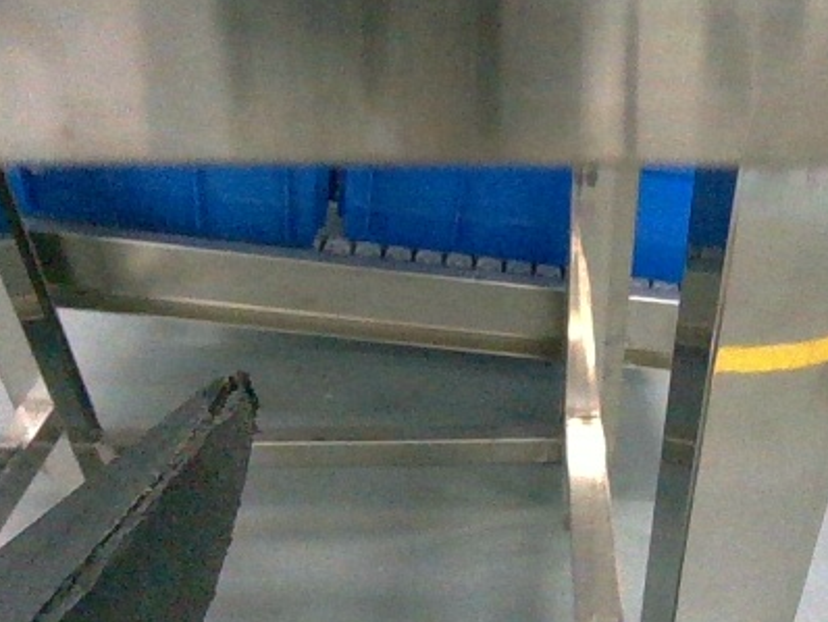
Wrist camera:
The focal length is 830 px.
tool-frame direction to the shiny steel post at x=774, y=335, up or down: down
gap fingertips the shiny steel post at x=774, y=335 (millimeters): 105
